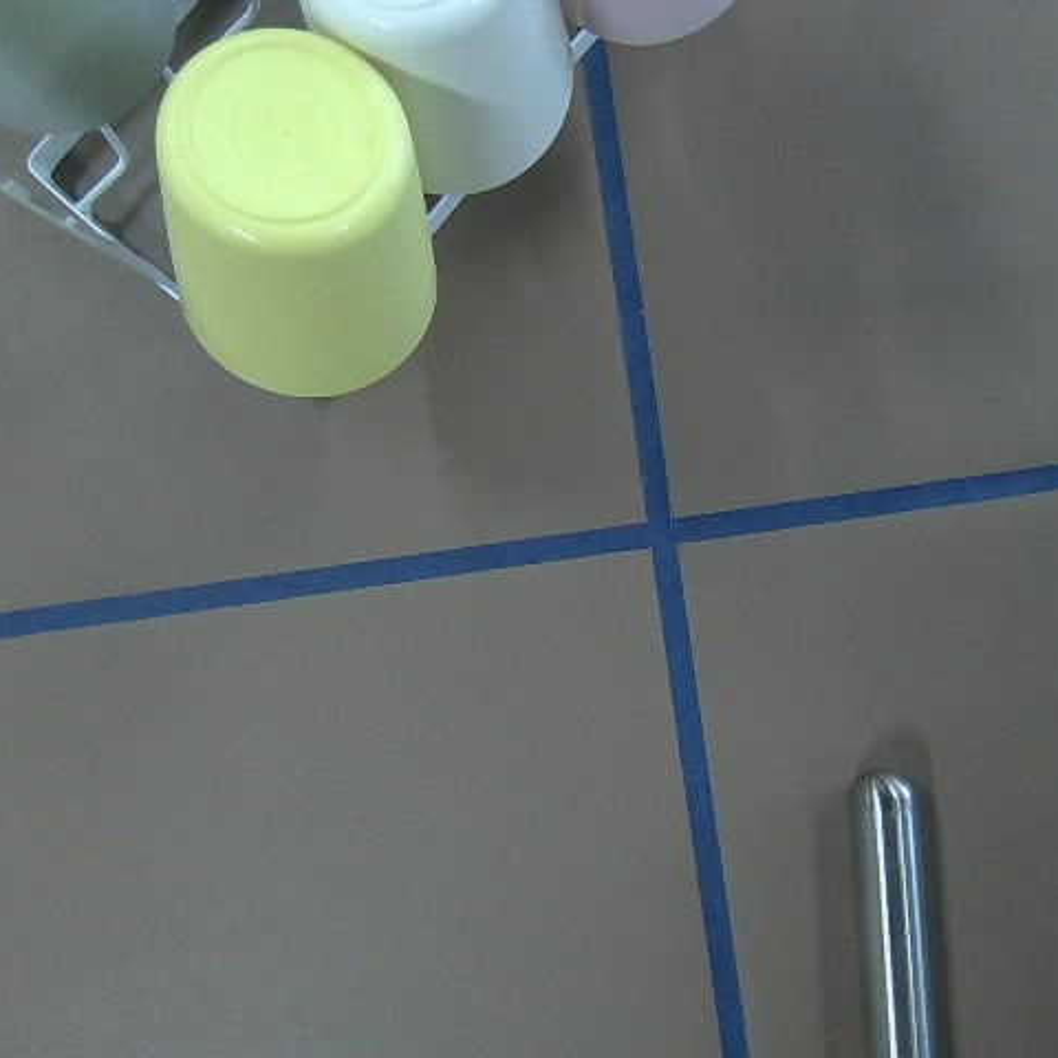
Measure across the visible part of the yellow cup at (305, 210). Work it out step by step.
Physical size ≈ 6.1 cm
Edge pixels: (168, 235), (420, 191)
Size in pixels = √((420 - 168)² + (235 - 191)²) = 256 px
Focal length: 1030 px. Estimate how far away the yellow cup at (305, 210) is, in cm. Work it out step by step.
Distance = focal length × physical size / size in pixels = 1030 × 6.1 / 256 = 24.5 cm
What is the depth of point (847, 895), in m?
0.384
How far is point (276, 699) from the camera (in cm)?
38.7
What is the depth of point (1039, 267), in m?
0.385
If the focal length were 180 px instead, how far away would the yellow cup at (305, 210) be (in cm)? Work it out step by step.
Distance = focal length × physical size / size in pixels = 180 × 6.1 / 256 = 4.3 cm
